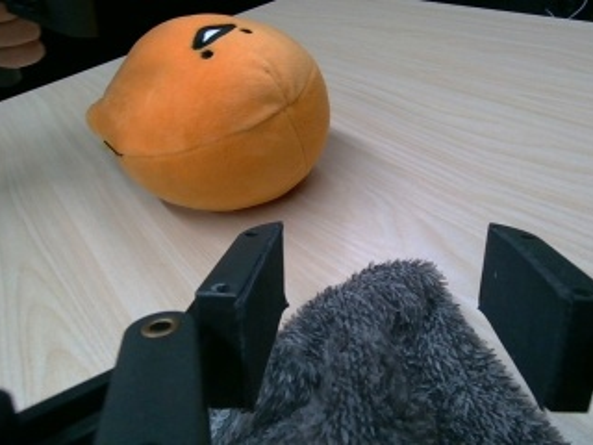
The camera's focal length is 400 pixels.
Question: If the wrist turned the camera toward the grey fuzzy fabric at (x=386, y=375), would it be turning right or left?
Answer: right

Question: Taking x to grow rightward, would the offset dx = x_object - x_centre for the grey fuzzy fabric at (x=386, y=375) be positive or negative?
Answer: positive

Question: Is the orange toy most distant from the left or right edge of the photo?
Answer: right

